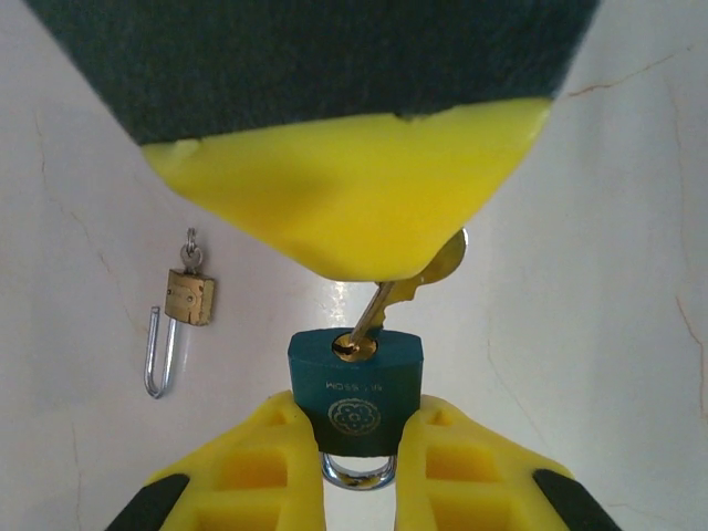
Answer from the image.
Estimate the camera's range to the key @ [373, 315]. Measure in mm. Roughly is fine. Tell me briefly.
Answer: That's 76 mm.
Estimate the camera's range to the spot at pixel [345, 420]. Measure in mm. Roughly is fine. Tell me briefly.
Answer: That's 80 mm.
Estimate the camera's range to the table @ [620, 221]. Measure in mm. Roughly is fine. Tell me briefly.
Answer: That's 150 mm.
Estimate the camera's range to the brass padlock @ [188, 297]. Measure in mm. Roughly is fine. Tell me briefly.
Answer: That's 230 mm.
